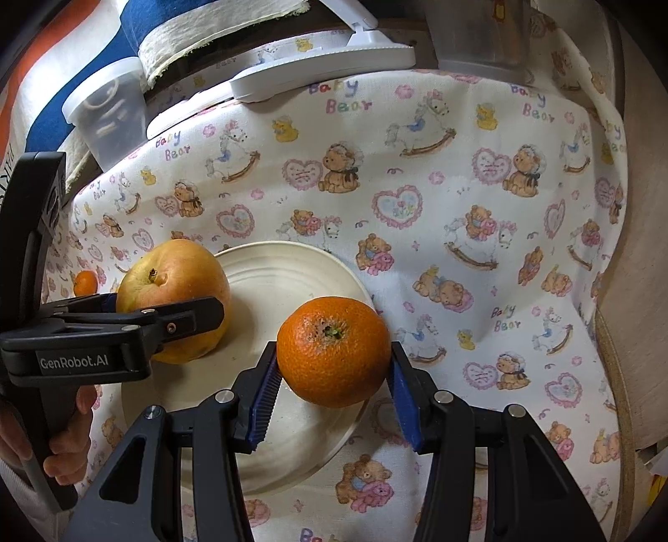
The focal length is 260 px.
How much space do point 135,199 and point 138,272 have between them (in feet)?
0.335

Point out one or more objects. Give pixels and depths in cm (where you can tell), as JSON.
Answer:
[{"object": "cream plate", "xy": [267, 267], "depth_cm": 20.3}, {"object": "mandarin", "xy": [332, 350], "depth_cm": 9.0}, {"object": "lidded tub", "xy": [109, 117]}, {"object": "wooden board", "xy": [639, 250]}]

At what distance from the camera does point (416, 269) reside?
0.620 feet

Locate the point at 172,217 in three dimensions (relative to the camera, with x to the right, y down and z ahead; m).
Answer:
(-0.149, -0.059, 0.197)

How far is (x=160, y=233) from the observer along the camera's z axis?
212mm

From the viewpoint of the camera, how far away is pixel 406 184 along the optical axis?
0.159m

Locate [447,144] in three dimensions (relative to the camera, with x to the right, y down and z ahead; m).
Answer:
(0.072, -0.087, 0.134)

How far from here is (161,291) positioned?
0.389 feet

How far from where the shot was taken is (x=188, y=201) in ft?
0.605

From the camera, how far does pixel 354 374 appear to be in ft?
0.291

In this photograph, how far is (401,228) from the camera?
17.8cm

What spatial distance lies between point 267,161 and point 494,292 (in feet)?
0.606

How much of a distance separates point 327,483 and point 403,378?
77 mm

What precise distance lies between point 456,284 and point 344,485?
0.152m

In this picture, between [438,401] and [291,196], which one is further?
[291,196]

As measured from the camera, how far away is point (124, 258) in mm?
244

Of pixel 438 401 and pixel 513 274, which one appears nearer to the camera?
pixel 438 401

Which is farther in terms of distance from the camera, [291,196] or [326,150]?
[291,196]
